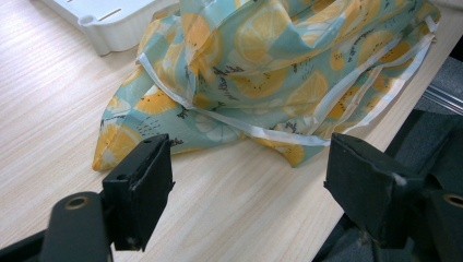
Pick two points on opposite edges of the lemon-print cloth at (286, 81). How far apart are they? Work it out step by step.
Physical size ≈ 25.7 cm
Opposite edges: (122, 85), (408, 79)
Apparent size = √((408 - 122)² + (85 - 79)²) = 286 px
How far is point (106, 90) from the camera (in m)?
0.222
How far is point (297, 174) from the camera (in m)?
0.180
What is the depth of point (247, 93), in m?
0.147
